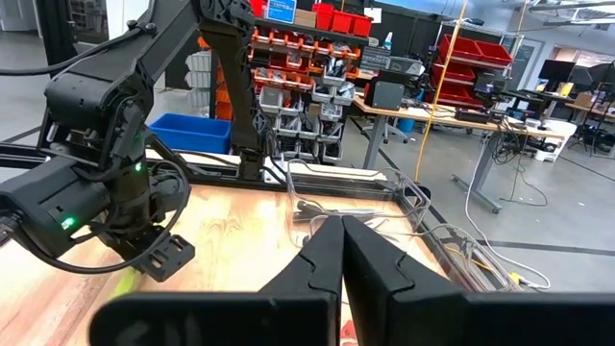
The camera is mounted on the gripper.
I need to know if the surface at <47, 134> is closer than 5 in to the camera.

No

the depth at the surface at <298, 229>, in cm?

It's about 59.1 cm away.

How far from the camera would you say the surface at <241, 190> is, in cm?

Estimated at 69.7 cm.

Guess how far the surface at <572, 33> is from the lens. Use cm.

About 462.0 cm.

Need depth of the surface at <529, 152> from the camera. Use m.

About 4.673 m.

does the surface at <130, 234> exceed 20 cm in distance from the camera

Yes

